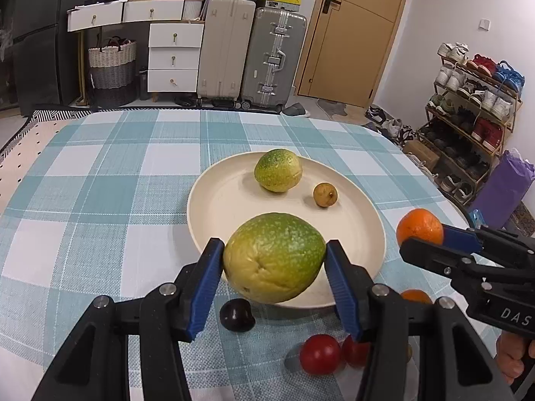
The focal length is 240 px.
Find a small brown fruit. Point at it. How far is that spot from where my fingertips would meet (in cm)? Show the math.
Where the fingertips would meet: pixel (273, 244), depth ~ 13.1 cm
Small brown fruit: pixel (325, 195), depth ~ 27.1 cm
Ahead = object depth - fingertip depth = 27.1 - 13.1 = 14.0 cm
Right of the fingertips ~ 6.1 cm
Down from the fingertips ~ -2.1 cm
Distance = sqrt(ahead**2 + right**2 + down**2) = sqrt(14.0**2 + 6.1**2 + (-2.1)**2) = 15.4 cm
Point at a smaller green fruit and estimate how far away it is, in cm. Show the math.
Position in the image: (278, 170)
Opposite edges: (259, 159), (298, 182)
Size in the image = sqrt((298 - 259)**2 + (182 - 159)**2) = 45 px
Real size ~ 5.3 cm
Depth = focal length * real size / size in the image = 240 * 5.3 / 45 = 28.3 cm
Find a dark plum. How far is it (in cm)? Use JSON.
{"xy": [236, 315], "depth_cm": 15.0}
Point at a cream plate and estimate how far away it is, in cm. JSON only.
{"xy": [219, 207], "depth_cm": 24.8}
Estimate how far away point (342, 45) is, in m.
1.962
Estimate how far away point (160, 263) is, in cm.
18.3
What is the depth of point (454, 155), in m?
1.362
